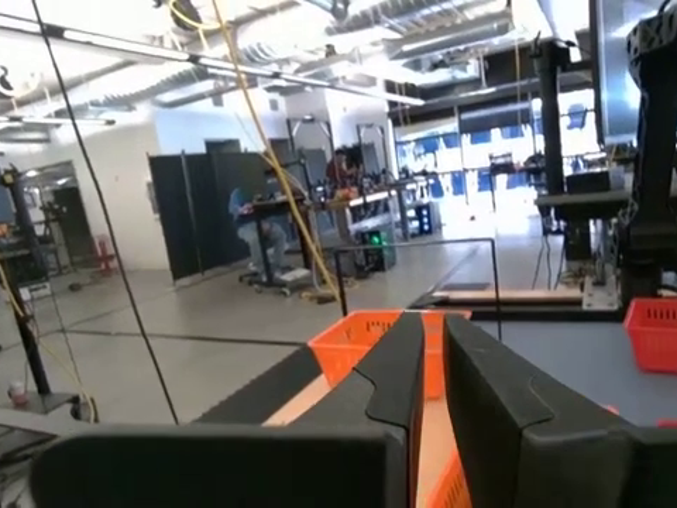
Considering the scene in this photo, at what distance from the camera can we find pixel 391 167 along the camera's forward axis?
470.4 cm

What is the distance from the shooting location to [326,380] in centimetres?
52.0

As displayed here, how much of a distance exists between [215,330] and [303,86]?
107.65 inches

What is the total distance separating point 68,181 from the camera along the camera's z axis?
4.838 metres

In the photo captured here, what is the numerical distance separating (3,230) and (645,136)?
281.3cm

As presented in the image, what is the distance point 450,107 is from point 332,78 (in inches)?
51.02

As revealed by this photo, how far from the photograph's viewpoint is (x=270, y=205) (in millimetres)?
4562

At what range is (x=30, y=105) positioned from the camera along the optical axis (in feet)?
15.124

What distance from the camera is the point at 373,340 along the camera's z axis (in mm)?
555

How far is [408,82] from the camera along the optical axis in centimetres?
486.2

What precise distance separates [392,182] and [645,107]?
4037mm

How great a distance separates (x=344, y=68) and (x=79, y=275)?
347.7 cm

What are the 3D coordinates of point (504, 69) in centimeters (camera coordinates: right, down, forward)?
(172.3, -191.5, 459.4)

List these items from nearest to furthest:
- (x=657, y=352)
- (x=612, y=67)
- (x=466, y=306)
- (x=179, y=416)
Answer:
1. (x=657, y=352)
2. (x=466, y=306)
3. (x=612, y=67)
4. (x=179, y=416)

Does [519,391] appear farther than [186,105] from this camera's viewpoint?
No

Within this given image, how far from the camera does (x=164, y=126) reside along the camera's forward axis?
500.0 centimetres

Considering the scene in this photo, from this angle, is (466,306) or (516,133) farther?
(516,133)

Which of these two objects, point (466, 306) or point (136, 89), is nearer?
point (466, 306)

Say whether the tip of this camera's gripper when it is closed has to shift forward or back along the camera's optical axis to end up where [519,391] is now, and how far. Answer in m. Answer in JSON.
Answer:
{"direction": "back", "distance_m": 0.043}

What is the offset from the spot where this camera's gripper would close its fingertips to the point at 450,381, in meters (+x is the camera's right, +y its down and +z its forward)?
(0.001, 0.006, -0.017)

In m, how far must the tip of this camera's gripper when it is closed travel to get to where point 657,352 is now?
0.506

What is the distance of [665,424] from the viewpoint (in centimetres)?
39.1

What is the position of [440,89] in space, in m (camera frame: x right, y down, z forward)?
(1.110, -1.775, 4.854)

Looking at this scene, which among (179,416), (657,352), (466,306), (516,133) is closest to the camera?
(657,352)

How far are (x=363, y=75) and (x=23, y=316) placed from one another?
3763 mm

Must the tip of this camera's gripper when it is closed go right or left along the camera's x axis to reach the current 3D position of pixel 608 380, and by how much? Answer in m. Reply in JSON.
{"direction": "right", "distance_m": 0.284}

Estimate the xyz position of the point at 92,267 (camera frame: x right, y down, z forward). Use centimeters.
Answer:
(-252.7, 14.0, 498.5)
